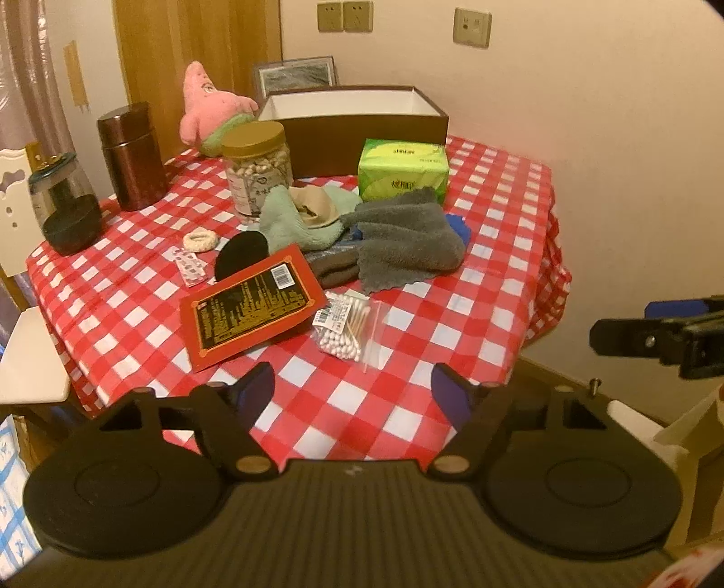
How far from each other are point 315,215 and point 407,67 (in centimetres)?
56.1

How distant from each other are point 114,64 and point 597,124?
1090mm

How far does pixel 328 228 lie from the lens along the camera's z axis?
17.10 inches

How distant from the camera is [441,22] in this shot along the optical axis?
58.1 cm

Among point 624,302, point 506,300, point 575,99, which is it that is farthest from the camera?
point 624,302

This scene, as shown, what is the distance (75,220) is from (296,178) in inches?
16.32

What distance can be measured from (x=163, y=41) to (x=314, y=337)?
0.736m

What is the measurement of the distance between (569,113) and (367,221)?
0.567 metres

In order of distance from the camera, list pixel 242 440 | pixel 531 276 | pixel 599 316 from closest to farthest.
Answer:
pixel 242 440
pixel 531 276
pixel 599 316

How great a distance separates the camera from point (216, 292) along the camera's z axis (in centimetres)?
37.8

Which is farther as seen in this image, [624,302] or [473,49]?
[624,302]

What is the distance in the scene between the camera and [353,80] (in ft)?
2.639

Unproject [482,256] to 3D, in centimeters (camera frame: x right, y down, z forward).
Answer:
(17.7, -4.2, 43.9)

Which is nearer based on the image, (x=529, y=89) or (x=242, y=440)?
(x=242, y=440)

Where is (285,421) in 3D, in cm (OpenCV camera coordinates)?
(-6.0, 11.9, 27.8)

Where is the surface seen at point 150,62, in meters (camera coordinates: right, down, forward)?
(-0.446, -0.496, 0.521)

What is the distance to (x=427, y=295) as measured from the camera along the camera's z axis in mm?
391

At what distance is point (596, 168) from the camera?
0.598 m

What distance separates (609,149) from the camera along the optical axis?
0.550 meters

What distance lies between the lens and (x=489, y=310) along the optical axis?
0.368m

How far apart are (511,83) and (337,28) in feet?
1.564

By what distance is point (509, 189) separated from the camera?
57.4cm

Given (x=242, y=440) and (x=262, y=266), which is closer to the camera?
(x=242, y=440)
